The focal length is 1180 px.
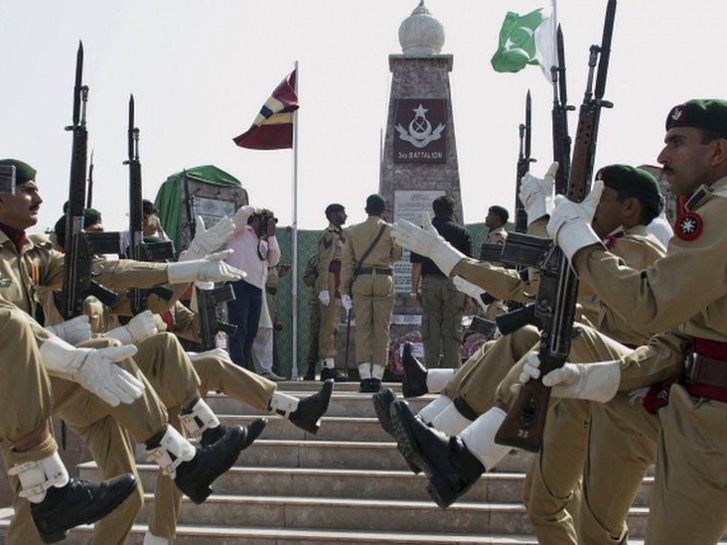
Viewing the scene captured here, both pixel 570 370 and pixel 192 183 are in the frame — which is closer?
pixel 570 370

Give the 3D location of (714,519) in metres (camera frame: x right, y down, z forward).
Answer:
(1.21, 0.85, 4.12)

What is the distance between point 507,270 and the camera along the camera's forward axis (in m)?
6.82

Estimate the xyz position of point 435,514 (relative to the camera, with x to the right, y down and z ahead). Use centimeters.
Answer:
(48, 163, 795)

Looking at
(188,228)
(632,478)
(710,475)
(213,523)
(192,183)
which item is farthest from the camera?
(192,183)

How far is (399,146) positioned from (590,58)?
10342 mm

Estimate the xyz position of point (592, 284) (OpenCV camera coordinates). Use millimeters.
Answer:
(867, 45, 4500)

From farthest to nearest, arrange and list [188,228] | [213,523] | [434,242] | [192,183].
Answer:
[192,183] → [188,228] → [213,523] → [434,242]

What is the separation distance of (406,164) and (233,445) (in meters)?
9.62

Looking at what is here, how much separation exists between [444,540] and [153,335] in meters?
2.27

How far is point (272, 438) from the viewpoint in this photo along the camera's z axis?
31.2 feet

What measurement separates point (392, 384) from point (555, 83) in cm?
594

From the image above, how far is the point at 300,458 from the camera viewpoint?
907cm

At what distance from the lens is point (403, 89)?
15609mm

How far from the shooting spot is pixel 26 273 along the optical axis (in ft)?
21.3

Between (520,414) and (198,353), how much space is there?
3903 mm

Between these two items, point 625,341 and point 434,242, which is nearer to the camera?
point 625,341

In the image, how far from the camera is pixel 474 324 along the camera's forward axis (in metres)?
8.26

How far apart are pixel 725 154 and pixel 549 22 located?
10.6 meters

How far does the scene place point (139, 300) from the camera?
26.1 ft

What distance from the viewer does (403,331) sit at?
15178mm

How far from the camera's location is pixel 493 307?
10.6 m

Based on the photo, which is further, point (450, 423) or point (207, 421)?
point (207, 421)
